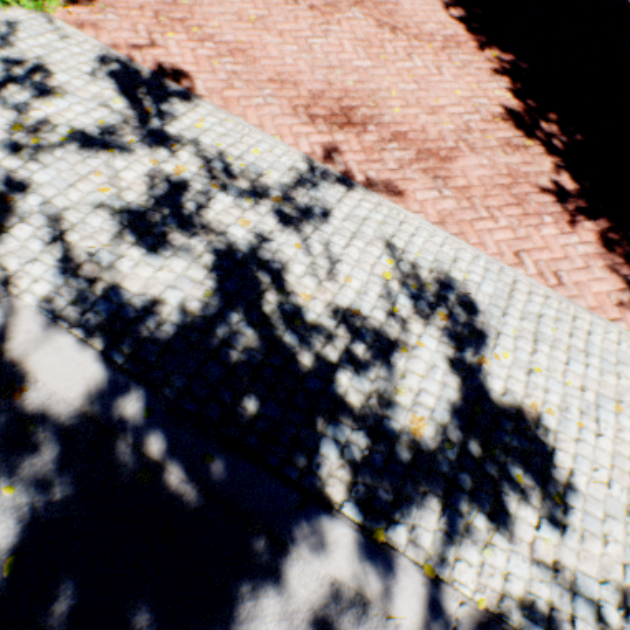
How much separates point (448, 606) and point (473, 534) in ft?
1.68

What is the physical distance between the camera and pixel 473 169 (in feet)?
21.4

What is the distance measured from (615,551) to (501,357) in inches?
66.8

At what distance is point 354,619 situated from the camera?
3.75 metres

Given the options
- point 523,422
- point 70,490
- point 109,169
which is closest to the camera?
point 70,490

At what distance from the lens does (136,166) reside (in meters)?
5.34

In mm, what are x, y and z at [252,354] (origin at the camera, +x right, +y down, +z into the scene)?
(-505, 289, 4515)

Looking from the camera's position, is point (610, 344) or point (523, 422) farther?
point (610, 344)

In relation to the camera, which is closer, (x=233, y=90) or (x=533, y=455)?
(x=533, y=455)

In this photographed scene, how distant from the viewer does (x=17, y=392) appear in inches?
157

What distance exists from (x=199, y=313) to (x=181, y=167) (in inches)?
70.1

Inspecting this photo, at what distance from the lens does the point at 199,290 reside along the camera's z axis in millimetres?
4721

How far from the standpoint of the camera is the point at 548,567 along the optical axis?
418cm

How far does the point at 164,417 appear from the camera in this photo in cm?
413

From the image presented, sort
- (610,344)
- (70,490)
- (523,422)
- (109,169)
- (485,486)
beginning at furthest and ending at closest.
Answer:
(610,344)
(109,169)
(523,422)
(485,486)
(70,490)

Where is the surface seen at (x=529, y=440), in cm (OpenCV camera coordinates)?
(185, 103, 467)

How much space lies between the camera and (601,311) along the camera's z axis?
19.0 ft

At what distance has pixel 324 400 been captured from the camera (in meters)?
4.45

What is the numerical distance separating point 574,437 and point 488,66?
575cm

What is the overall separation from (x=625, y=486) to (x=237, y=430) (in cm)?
330

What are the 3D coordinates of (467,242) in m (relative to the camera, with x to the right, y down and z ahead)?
(1.76, -0.86, 5.95)

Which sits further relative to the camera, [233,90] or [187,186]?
[233,90]

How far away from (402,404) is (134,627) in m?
2.34
